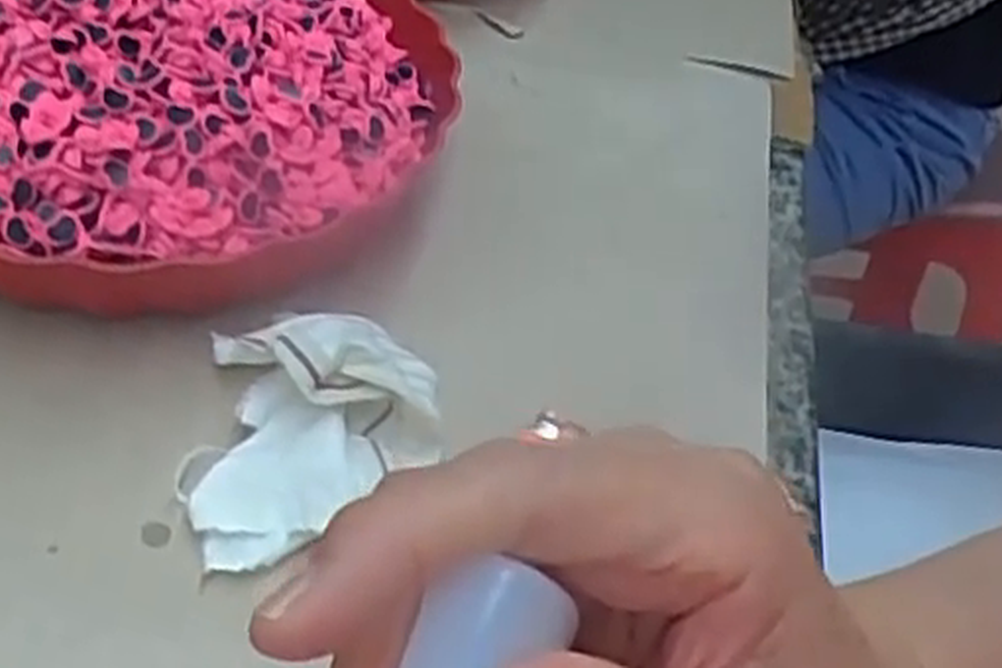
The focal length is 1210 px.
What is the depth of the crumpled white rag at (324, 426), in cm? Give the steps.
Edge pixels: (186, 456), (441, 456)
Real span ≈ 7.9 cm
Span in the image = 441 − 186 = 255 px
Distance = focal length × real span / span in the image = 1210 × 7.9 / 255 = 37.5 cm
